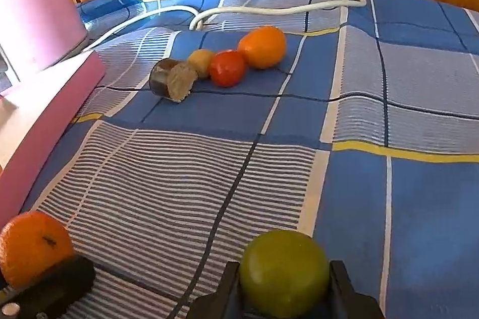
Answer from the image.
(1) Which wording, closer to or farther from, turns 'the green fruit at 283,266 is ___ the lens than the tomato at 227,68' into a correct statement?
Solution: Closer to
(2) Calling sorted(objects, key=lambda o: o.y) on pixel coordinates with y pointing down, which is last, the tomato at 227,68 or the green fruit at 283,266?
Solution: The green fruit
